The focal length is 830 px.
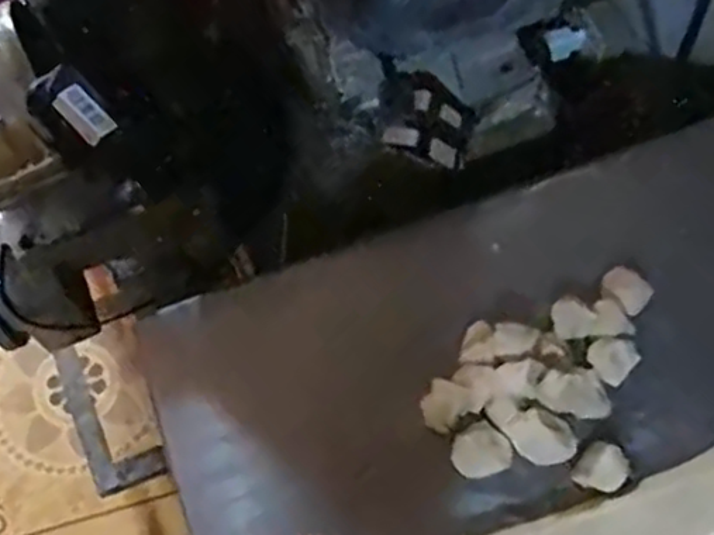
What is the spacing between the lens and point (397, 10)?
652 millimetres

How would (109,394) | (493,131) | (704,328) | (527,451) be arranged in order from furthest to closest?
(109,394) > (493,131) > (704,328) > (527,451)

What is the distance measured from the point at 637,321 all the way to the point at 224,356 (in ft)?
1.145

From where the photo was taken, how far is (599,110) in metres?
1.138

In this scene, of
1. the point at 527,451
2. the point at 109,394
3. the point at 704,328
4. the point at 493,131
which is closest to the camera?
the point at 527,451

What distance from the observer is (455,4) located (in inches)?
25.88

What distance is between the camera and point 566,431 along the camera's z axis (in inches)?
25.26

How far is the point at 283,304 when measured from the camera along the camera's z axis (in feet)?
2.330

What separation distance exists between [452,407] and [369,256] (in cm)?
15.2

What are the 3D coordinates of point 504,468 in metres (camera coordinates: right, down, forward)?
(0.115, 0.156, 0.653)

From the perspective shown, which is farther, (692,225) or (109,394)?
(109,394)

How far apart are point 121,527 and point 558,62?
3.354ft

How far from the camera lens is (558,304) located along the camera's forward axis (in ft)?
2.295

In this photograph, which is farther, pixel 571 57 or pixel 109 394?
pixel 109 394

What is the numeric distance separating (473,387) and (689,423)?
0.179 meters

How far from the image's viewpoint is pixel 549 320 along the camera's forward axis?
2.305 feet

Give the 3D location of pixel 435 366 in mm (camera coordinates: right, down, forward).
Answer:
(64, 81, 684)

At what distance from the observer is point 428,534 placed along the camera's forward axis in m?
0.637

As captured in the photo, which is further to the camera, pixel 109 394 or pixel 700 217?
pixel 109 394

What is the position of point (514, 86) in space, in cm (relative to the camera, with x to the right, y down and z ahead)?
(15.5, -17.8, 83.0)

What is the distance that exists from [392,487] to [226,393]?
0.156 meters

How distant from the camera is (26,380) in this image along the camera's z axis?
4.985 ft

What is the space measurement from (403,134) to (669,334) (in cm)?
28.7
